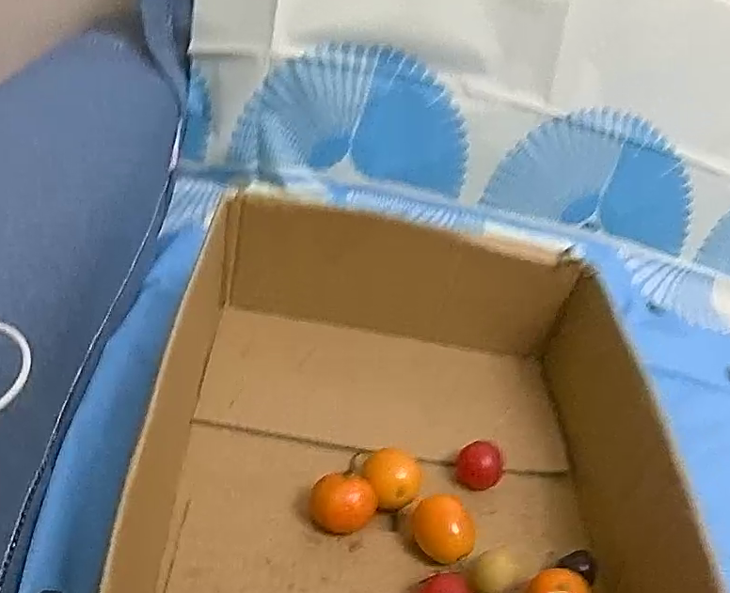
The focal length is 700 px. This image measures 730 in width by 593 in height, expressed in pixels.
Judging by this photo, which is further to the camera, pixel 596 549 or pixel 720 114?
pixel 720 114

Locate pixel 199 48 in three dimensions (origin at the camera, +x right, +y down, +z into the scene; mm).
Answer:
(-171, -274, 712)

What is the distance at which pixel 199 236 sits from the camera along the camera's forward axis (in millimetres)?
694

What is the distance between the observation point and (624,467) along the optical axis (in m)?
0.41

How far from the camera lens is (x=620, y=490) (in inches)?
15.95

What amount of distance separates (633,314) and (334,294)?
359 millimetres

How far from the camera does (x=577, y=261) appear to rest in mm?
522

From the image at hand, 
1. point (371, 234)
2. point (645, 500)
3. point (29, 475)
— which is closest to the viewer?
point (29, 475)

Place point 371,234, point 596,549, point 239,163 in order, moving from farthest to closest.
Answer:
point 239,163 → point 371,234 → point 596,549

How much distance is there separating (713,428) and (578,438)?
208 mm

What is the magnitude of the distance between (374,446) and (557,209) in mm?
464

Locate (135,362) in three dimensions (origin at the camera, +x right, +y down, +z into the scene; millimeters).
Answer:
(-174, 47, 513)

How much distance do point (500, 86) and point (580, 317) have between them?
34.2 centimetres

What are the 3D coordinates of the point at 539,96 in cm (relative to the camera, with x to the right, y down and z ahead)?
(19.7, -23.2, 75.7)

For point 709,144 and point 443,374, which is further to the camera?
point 709,144

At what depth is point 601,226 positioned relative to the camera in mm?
821

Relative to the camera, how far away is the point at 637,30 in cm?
73.0

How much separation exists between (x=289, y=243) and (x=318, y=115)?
27.9 cm

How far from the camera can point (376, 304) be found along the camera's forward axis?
0.55 m

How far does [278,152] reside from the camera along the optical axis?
76.1 centimetres

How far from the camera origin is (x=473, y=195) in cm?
79.9

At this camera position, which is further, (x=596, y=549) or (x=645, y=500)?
(x=596, y=549)

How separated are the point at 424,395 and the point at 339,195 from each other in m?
0.33
